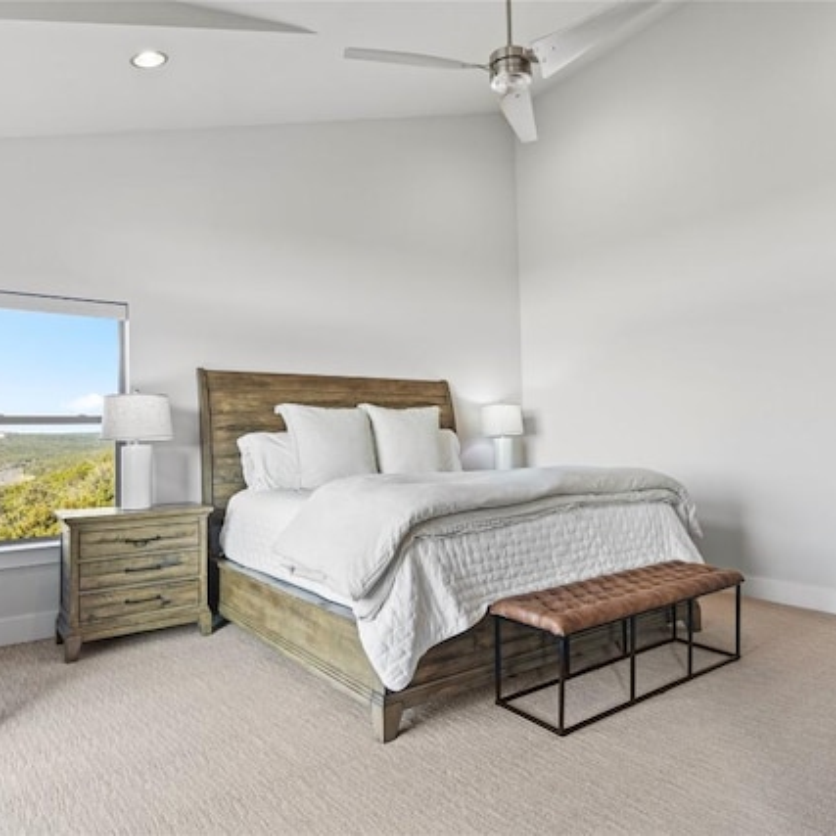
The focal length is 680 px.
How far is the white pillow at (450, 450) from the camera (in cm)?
466.8
